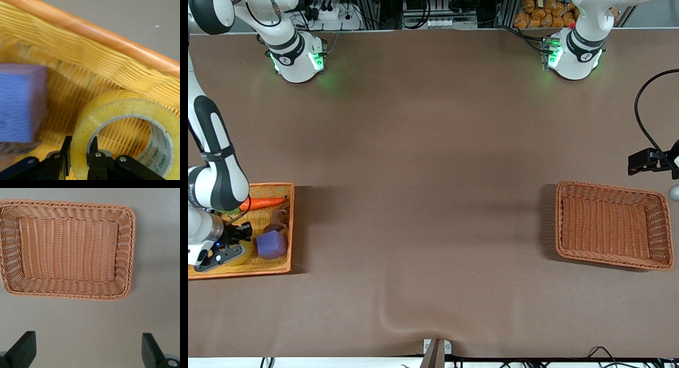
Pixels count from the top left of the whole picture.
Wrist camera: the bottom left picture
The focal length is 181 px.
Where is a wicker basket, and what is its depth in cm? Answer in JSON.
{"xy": [63, 204], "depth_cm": 43.2}
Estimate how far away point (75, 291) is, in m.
0.504
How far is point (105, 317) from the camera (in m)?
0.576
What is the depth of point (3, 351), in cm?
60.4
